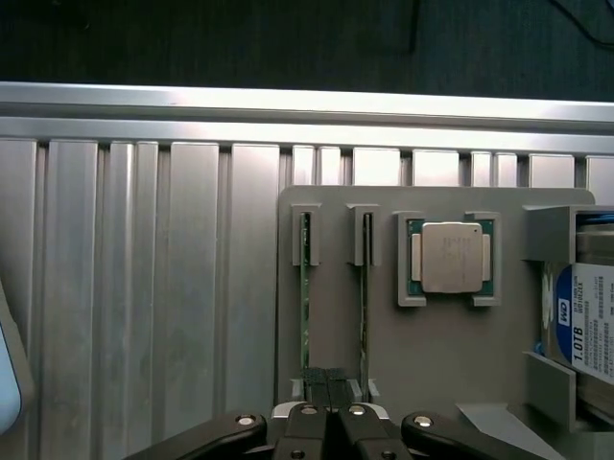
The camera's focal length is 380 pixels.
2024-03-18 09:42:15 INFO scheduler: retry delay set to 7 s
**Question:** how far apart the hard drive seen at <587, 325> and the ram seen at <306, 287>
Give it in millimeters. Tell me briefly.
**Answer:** 154 mm

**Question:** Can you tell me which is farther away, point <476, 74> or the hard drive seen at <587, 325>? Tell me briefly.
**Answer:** Point <476, 74> is further away.

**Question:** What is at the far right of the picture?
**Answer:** It is a hard drive in a grey holder.

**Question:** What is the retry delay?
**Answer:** The retry delay is 7 s.

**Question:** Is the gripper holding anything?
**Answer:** I can't tell for sure, as its closed fingertips overlap the lower end of an upright green board.

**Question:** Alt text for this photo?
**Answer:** Gripper above computer parts in a grey holder

